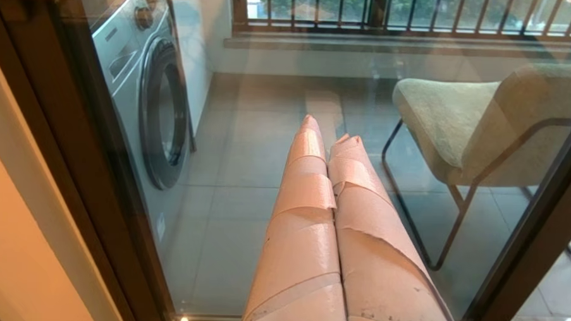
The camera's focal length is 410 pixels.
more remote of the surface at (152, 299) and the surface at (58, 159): surface at (152, 299)
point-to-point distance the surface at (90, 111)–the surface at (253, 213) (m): 0.364
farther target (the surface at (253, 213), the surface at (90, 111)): surface at (253, 213)
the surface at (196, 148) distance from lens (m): 0.744
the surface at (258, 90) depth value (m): 0.668
